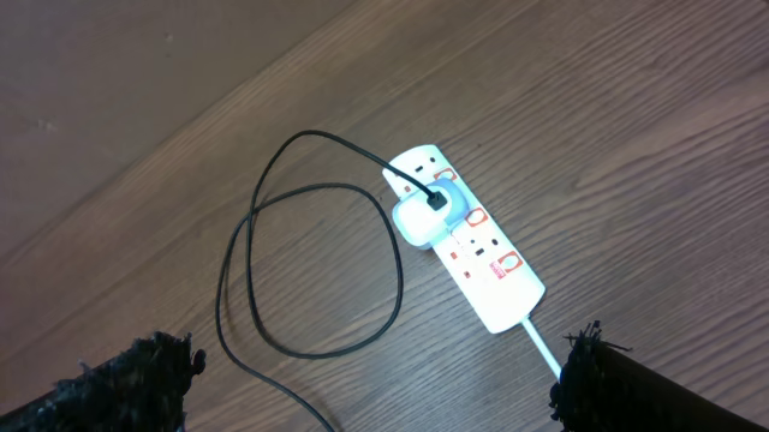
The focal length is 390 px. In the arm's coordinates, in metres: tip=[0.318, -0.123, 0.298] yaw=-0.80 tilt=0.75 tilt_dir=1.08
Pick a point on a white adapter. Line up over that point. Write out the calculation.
White adapter: at (458, 229)
Going straight down, the gripper lands at: (467, 335)
Gap right in the image ≈ -0.002 m
Gap up in the image ≈ 0.100 m
Image right, in the arm's axes = (cos(yaw), sin(yaw)) = (cos(-0.80), sin(-0.80)) = (0.697, -0.717)
Image up, in the arm's axes = (-sin(yaw), cos(yaw)) = (0.717, 0.697)
Move = gap right · image right + gap up · image up = -0.002 · (0.697, -0.717) + 0.100 · (0.717, 0.697) = (0.070, 0.071) m
Goal = tip + move = (0.318, -0.123) + (0.070, 0.071) = (0.388, -0.052) m
Distance to move = √(0.070² + 0.071²) = 0.100 m
Lined up already (within 0.02 m)? 0.100 ≥ 0.02, so no
